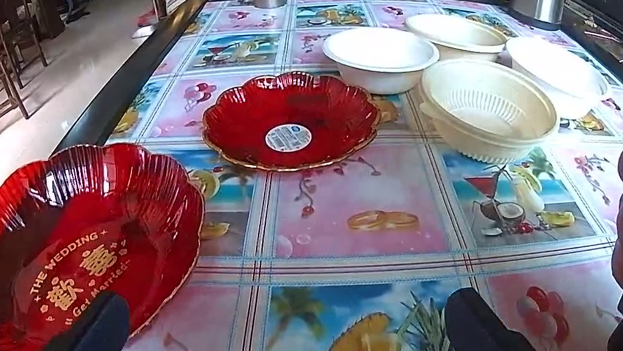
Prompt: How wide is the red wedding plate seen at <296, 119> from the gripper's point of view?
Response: 16.1 cm

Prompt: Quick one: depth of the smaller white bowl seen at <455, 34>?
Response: 48.3 cm

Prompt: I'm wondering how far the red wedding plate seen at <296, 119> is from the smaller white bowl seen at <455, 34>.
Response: 30.2 cm

